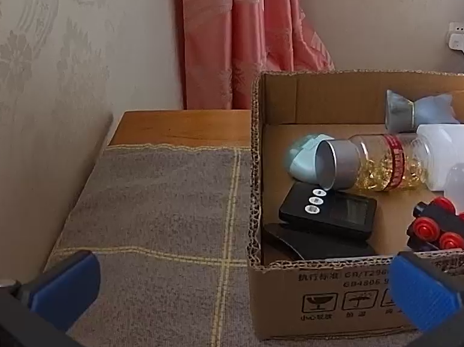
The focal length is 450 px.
### A hand reaching in from which edge of the photo is more likely to knock the black timer, left or right? Return JSON.
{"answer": "right"}

### Which of the red toy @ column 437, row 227 or the black timer does not have the other one to its left, from the camera's view? Return JSON.
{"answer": "the black timer"}

### For a person standing where the camera is and facing the same way, which hand, right or left, is nearer to the red toy? Return JSON.
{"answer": "right"}

